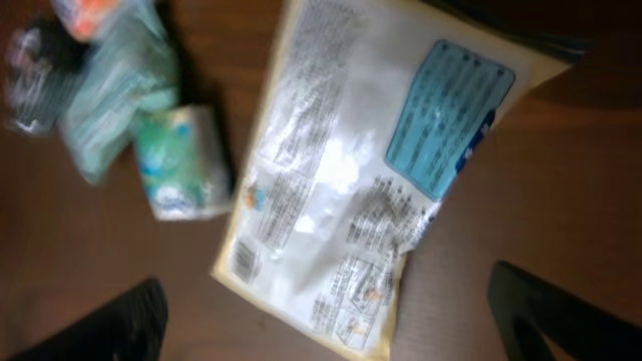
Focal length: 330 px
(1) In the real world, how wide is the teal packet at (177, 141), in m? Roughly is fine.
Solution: 0.06 m
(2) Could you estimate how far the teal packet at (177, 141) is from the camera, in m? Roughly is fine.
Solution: 0.20 m
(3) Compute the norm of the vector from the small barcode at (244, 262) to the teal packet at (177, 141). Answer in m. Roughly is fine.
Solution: 0.09 m
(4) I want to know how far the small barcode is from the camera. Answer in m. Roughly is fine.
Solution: 0.20 m
